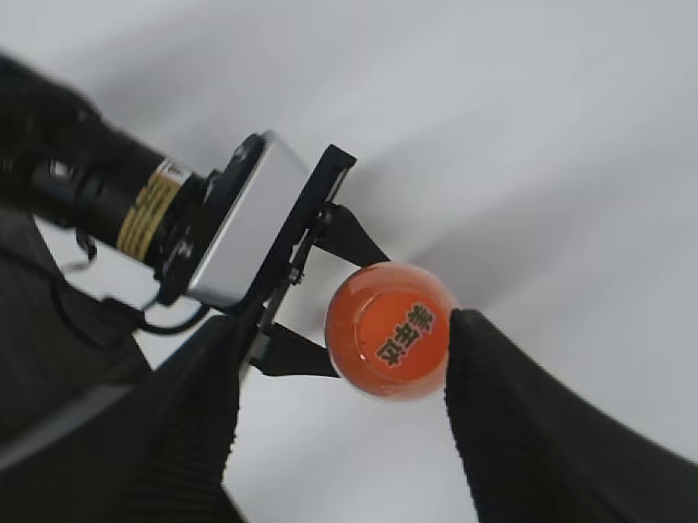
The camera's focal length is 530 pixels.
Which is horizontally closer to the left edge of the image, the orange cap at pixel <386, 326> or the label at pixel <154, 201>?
The label.
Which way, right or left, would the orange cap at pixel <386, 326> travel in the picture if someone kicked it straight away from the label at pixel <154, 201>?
Right.
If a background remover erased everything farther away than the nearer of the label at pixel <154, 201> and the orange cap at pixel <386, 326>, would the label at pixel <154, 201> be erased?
Yes.
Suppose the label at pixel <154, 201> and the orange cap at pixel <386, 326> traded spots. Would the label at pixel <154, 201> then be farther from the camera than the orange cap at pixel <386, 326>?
No.
